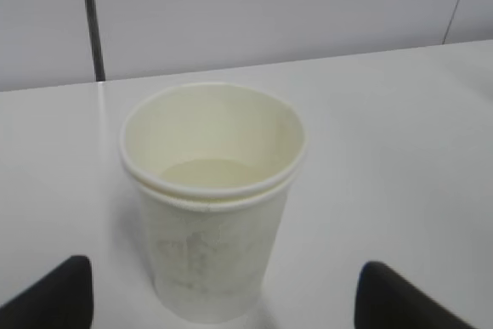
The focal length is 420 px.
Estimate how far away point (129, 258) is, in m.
0.21
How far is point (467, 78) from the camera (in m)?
0.40
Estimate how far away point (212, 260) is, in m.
0.15
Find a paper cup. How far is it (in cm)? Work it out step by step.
Pixel: (212, 151)
Edge pixels: (161, 301), (231, 85)
Size in the image = sqrt((231 - 161)^2 + (301 - 85)^2) = 227 px
Real size: about 10.0 cm
Depth = focal length * real size / size in the image = 420 * 10.0 / 227 = 18.5 cm
